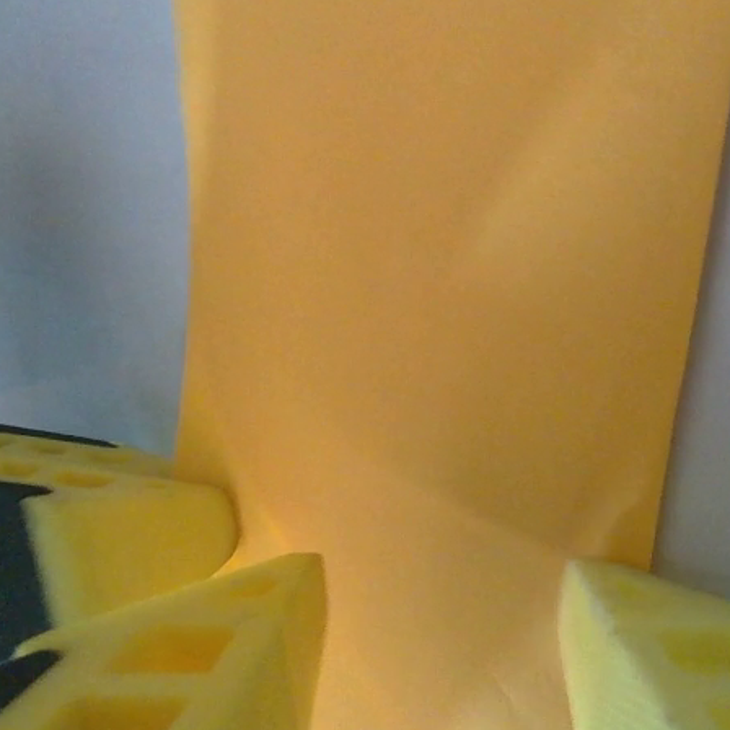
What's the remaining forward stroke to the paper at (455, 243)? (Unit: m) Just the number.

0.026

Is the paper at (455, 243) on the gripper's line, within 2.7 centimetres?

No.

